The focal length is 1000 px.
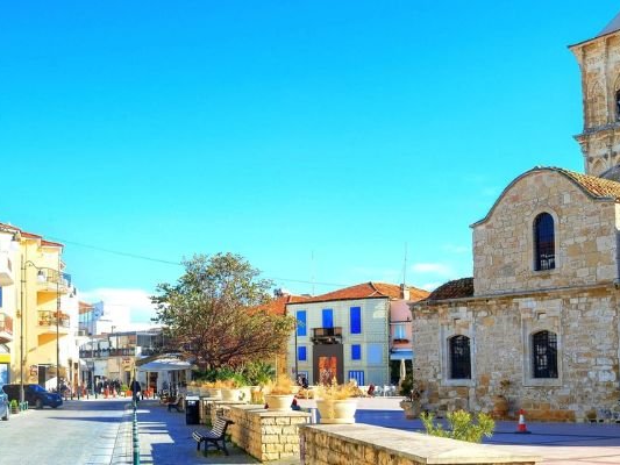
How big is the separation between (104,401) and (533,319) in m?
38.6

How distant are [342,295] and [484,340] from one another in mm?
38777

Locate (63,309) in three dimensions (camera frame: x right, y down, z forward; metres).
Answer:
(-18.98, 5.96, 77.22)

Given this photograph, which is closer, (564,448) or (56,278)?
(564,448)

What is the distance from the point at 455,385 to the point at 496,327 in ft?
8.45

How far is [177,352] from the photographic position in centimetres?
4852

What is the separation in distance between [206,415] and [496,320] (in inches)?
381

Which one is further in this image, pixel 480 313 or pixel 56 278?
pixel 56 278

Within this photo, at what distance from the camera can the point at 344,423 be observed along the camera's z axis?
562 inches

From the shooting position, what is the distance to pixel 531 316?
31.0 meters

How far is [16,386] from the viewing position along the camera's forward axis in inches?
1885

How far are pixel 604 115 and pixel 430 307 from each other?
549 inches

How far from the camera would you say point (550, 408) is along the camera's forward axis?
99.2ft

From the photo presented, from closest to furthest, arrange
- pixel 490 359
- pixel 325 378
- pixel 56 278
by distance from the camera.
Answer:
pixel 490 359, pixel 325 378, pixel 56 278

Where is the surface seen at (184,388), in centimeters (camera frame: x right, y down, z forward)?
(-598, 745, 4777)

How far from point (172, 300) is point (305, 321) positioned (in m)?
24.9

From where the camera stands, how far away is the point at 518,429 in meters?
26.2

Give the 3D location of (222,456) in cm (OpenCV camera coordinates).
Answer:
(-173, 445, 1995)

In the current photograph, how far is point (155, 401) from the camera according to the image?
62327 millimetres

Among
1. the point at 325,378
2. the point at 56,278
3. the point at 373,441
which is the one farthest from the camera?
the point at 56,278

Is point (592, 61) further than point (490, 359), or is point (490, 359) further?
point (592, 61)

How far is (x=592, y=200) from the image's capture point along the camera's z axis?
2961 centimetres

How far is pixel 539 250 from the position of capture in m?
31.5
